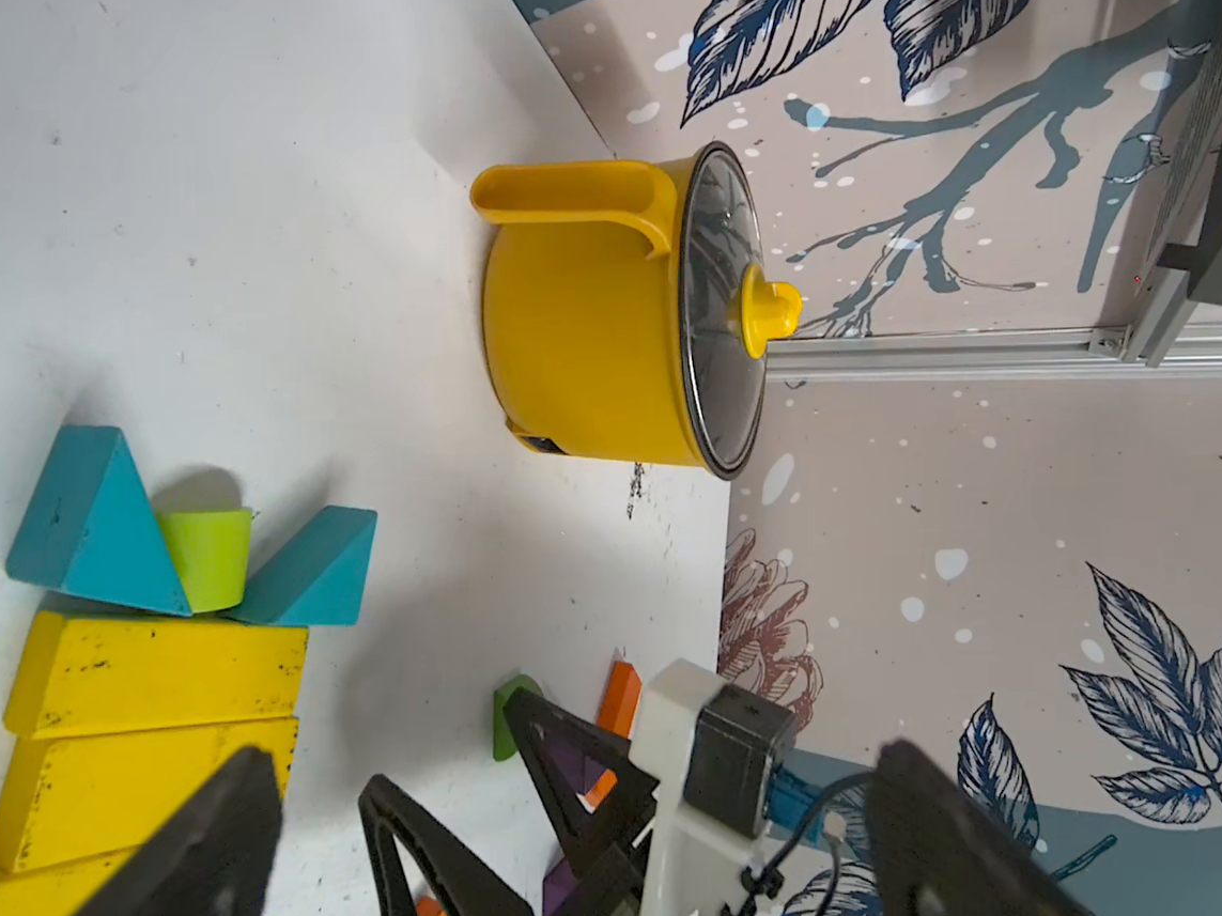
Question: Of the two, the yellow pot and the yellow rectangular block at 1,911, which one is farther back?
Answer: the yellow pot

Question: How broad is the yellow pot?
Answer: about 17.0 centimetres

